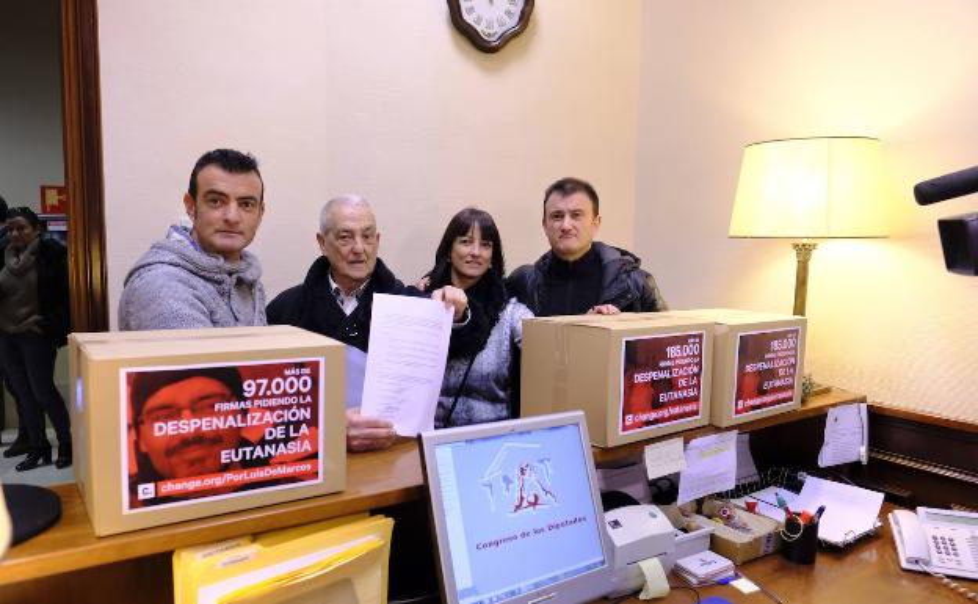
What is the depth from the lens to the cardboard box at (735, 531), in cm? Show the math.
Edge pixels: (700, 515), (777, 549)
True size parallel to the image plane ≈ 17.6 cm
Size in pixels = √((777 − 700)² + (549 − 515)²) = 84 px
Focal length ≈ 620 px
Distance = focal length × true size / size in pixels = 620 × 17.6 / 84 = 129.9 cm
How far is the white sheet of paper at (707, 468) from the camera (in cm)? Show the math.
Edge pixels: (736, 432), (678, 505)
True size parallel to the image plane ≈ 19.6 cm
Size in pixels = √((736 − 678)² + (505 − 432)²) = 93 px
Distance = focal length × true size / size in pixels = 620 × 19.6 / 93 = 130.7 cm
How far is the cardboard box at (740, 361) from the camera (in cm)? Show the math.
Edge pixels: (677, 316), (804, 317)
True size parallel to the image plane ≈ 27.4 cm
Size in pixels = √((804 − 677)² + (317 − 316)²) = 127 px
Distance = focal length × true size / size in pixels = 620 × 27.4 / 127 = 133.8 cm
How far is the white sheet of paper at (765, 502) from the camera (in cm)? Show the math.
Edge pixels: (733, 499), (784, 518)
True size parallel to the image plane ≈ 13.3 cm
Size in pixels = √((784 − 733)² + (518 − 499)²) = 54 px
Distance = focal length × true size / size in pixels = 620 × 13.3 / 54 = 152.7 cm
